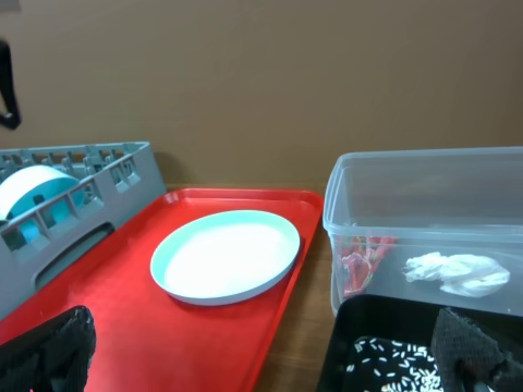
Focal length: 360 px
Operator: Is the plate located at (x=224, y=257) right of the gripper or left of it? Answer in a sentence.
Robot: Relative to my fingers, the plate located at (x=224, y=257) is on my left.
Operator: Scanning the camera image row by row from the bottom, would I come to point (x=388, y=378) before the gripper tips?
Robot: Yes.
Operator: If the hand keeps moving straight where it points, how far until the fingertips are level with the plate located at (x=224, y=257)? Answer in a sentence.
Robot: Only counting the approach direction, the plate located at (x=224, y=257) is forward of the fingertip plane by 307 mm.
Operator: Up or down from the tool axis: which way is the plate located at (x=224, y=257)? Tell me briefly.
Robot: You'd move down.
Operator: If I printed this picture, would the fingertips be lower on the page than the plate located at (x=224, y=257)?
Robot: Yes.
